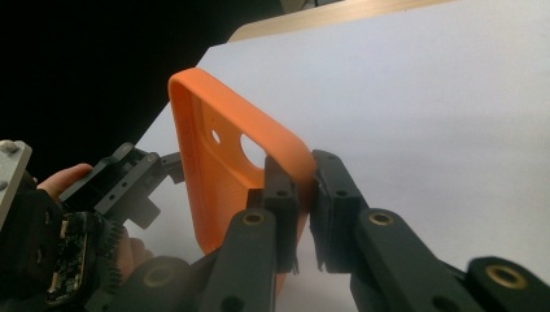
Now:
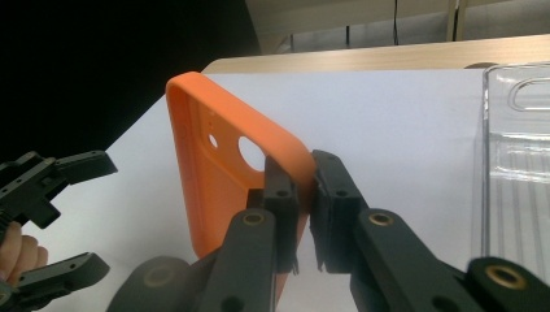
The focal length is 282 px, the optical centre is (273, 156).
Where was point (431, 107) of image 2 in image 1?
[508, 37]
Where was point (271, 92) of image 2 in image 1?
[307, 51]
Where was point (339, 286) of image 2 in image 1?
hidden
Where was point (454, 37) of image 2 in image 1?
out of view
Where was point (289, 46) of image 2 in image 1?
[313, 4]
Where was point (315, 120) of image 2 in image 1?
[362, 73]
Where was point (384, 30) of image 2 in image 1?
out of view
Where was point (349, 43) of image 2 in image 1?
out of view
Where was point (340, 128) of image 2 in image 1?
[393, 78]
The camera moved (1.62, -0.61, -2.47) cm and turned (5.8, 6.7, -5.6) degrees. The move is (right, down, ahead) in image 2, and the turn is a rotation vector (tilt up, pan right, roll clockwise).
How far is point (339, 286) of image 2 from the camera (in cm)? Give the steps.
In image 1: hidden, so can't triangulate
Depth by eye ≈ 22.3 cm
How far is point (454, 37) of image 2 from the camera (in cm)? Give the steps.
In image 1: out of view, so can't triangulate
Depth by eye ≈ 133.2 cm
